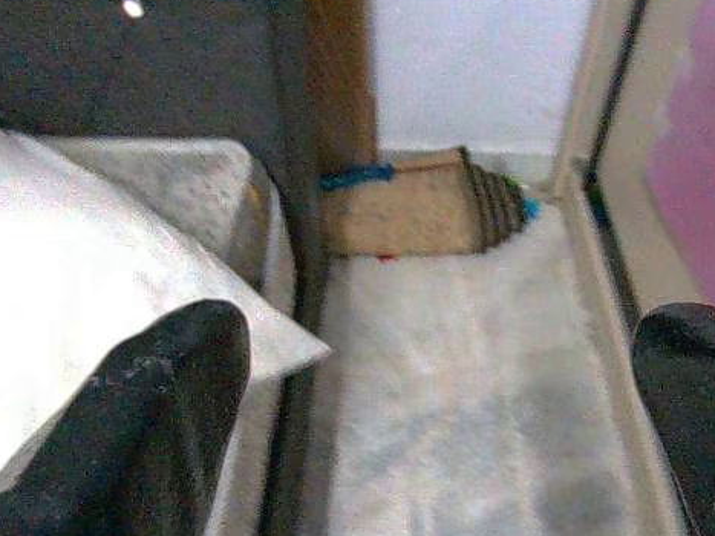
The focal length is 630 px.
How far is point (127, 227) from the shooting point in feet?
1.39

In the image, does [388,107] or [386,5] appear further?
[388,107]

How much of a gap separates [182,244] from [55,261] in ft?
0.26

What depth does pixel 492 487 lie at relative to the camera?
2.714 feet

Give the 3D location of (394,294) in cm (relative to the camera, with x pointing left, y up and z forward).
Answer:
(-6.2, -4.6, 105.3)

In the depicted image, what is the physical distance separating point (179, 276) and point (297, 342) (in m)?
0.10

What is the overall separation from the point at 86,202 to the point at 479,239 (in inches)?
29.91

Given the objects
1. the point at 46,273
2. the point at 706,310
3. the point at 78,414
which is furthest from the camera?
the point at 46,273

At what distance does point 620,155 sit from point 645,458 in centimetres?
48.4

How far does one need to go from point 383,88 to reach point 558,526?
77.0 cm

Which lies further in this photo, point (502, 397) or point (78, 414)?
point (502, 397)

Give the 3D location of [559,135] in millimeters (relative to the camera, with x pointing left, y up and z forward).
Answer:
(-387, 254, 1176)

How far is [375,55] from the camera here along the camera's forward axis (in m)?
1.07

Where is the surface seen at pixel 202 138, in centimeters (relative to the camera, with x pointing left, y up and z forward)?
(17.0, 14.2, 70.7)

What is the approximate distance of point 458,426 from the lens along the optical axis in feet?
2.90

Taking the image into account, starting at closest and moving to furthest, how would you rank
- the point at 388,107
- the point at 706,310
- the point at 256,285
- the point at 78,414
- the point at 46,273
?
the point at 78,414 → the point at 706,310 → the point at 46,273 → the point at 256,285 → the point at 388,107

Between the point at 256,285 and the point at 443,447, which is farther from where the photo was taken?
the point at 443,447

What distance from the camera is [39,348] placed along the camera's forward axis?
1.205ft

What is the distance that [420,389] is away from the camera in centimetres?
92.6

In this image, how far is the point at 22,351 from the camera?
0.36 m

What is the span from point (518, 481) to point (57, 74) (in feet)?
2.42

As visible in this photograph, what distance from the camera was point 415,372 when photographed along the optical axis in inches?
37.28

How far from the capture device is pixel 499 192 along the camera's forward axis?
3.761 ft
